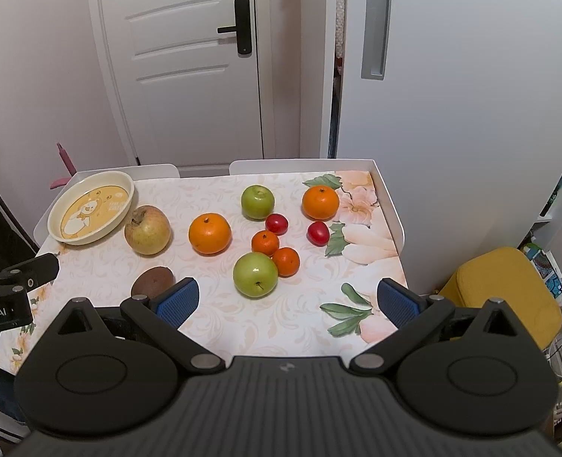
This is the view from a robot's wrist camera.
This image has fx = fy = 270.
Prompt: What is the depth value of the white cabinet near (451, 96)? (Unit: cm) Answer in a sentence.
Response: The image puts the white cabinet near (451, 96) at a depth of 46.0 centimeters.

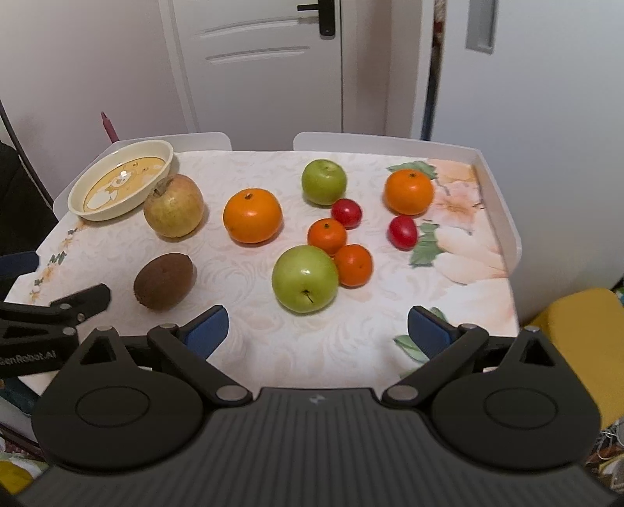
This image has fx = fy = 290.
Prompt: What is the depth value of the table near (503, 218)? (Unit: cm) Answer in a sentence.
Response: The image puts the table near (503, 218) at a depth of 27.0 centimeters.

